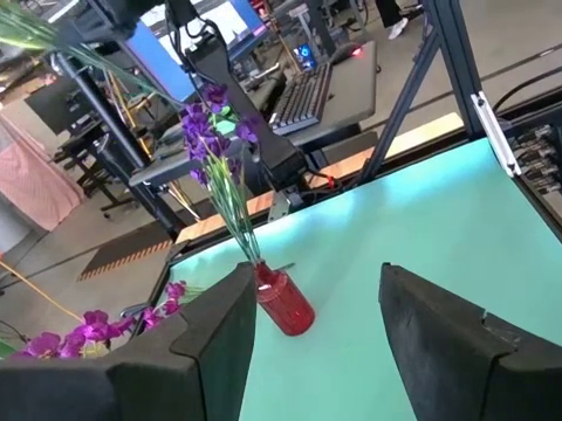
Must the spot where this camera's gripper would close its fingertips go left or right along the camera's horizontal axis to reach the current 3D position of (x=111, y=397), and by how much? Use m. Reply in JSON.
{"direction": "left", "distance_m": 0.027}

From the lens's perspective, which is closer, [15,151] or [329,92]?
[329,92]

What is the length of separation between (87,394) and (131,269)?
3.381 m

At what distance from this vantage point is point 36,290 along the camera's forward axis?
3630 mm

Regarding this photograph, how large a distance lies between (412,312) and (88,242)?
15.246ft

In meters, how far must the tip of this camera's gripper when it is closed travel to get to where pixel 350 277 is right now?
0.503

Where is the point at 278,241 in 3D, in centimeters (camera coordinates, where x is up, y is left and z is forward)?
(-6.1, 0.5, 74.9)

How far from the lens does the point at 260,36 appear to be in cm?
141.4

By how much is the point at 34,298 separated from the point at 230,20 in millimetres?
3665

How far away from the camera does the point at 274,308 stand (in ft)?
1.754

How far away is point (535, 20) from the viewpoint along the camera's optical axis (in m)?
2.817

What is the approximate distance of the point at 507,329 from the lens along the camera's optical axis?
6.7cm

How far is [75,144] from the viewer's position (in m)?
3.880

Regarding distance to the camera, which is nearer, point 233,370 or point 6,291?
point 233,370

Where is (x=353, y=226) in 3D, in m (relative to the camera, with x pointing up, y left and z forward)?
(-0.028, -0.128, 0.672)

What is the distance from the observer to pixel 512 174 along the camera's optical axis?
0.585m

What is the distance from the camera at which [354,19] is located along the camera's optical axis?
458.3 centimetres

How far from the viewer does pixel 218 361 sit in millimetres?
67

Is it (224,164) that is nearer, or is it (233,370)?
(233,370)

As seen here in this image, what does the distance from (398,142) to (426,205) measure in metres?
0.225

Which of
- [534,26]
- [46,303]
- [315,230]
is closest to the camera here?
[315,230]

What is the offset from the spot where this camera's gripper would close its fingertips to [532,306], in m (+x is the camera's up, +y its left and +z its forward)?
(-0.088, -0.270, 0.308)

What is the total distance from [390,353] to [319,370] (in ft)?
0.320

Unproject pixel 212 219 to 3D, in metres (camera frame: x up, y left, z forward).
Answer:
(-0.023, 0.180, 1.004)

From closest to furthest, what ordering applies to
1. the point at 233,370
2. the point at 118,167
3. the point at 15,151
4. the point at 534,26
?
1. the point at 233,370
2. the point at 118,167
3. the point at 534,26
4. the point at 15,151

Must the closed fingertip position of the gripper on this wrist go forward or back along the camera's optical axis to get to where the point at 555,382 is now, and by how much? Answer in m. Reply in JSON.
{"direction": "back", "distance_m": 0.064}

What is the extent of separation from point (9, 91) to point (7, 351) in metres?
5.825
